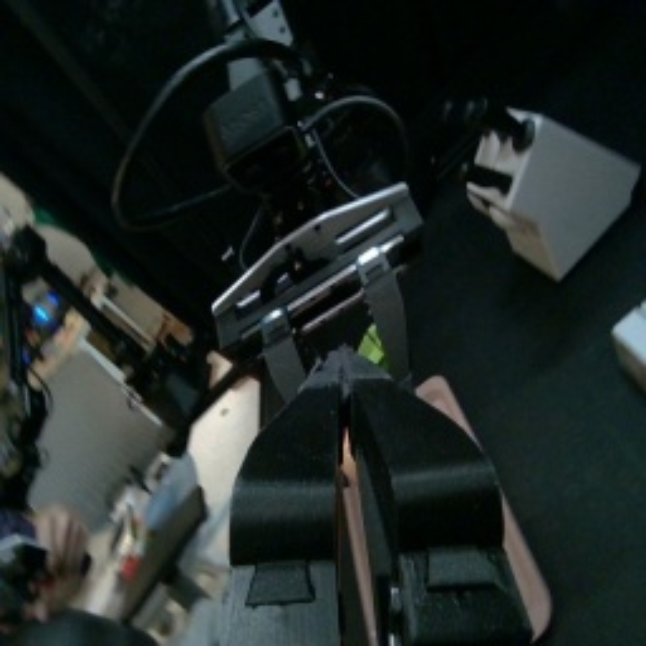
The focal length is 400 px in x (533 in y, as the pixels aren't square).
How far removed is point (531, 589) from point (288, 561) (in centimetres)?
29.1

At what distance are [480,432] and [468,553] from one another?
0.338m

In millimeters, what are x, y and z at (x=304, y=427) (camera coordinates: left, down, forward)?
(5, 18, 91)

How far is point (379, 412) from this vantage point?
0.097m

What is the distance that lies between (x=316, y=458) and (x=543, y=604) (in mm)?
282

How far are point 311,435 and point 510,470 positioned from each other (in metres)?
0.314

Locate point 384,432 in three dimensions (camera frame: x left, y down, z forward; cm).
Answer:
(-1.3, 1.9, 8.8)

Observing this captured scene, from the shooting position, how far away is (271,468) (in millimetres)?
78

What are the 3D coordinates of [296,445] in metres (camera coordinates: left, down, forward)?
(0.006, 0.020, 0.085)

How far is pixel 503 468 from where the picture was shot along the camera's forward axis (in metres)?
0.349

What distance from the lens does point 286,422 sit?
0.309ft

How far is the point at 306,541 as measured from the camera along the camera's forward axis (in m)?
0.070

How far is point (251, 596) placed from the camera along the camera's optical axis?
0.067 metres

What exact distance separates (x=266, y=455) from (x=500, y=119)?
34.5 centimetres

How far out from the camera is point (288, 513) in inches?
2.79

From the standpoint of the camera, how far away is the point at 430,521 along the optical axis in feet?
0.231

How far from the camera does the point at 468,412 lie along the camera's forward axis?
0.401 metres
